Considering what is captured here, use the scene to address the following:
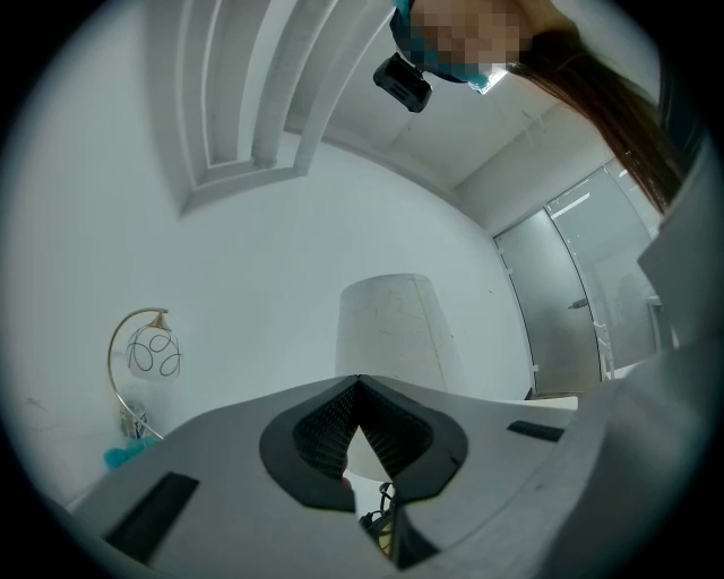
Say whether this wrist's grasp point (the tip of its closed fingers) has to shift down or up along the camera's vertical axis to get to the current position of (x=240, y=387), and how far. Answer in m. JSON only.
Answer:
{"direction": "down", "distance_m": 0.250}

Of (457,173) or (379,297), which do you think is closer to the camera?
(379,297)

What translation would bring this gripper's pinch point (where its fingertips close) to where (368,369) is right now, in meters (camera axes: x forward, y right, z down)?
(0.023, -0.002, 0.013)

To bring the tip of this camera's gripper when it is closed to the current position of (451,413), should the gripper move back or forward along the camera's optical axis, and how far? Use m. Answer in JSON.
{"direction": "back", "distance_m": 0.054}

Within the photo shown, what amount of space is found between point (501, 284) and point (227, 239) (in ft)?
8.990

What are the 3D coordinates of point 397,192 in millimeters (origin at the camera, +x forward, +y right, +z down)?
(1296, 303, -803)

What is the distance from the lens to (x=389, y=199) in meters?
1.191

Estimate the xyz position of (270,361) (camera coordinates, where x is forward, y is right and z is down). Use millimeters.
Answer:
(492, -293, 236)

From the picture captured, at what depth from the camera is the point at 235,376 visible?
0.423 metres

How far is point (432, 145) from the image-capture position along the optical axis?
1917mm

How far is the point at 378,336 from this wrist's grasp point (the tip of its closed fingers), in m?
0.033

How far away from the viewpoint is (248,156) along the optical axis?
2.388ft

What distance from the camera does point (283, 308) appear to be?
0.576 metres

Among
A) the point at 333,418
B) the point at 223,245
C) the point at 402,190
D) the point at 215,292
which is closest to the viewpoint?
the point at 333,418

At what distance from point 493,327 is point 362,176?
1735 mm

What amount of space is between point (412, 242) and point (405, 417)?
115.9 centimetres

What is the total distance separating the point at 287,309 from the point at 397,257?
669 mm

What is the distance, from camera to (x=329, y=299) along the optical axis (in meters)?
0.677

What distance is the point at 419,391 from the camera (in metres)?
0.078

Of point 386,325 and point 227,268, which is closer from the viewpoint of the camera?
point 386,325

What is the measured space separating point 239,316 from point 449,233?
5.719 feet

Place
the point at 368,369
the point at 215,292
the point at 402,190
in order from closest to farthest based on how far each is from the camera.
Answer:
the point at 368,369 → the point at 215,292 → the point at 402,190

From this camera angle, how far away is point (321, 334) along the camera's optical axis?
60.9 cm

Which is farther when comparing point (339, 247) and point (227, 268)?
point (339, 247)

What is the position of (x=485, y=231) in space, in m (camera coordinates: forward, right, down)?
(2.378, 2.059, -0.956)

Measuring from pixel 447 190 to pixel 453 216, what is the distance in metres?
1.265

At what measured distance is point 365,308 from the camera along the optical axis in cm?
15.2
